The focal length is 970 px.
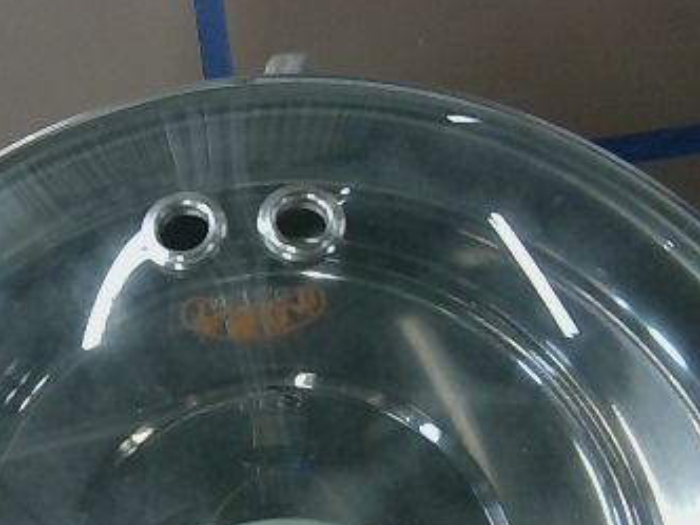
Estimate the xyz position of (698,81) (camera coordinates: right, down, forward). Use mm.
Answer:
(115, -60, 346)

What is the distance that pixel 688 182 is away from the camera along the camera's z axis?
340 mm

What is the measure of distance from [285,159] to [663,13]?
7.90 inches

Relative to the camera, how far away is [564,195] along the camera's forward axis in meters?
0.19

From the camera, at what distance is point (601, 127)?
342mm

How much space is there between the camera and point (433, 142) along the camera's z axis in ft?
0.64

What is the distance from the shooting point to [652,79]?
34.5cm

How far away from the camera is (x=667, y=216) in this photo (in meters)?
0.19

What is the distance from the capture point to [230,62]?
1.113ft

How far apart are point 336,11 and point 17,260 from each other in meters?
0.18

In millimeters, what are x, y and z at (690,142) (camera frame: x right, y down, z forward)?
(112, -39, 343)

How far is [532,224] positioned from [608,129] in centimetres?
15.8

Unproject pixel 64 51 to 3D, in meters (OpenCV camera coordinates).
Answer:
(-0.099, -0.073, 0.337)

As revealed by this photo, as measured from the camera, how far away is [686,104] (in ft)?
1.13

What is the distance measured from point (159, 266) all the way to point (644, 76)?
20.9cm

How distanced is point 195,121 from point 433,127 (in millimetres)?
47

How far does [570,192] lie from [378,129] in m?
0.04

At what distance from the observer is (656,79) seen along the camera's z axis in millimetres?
345
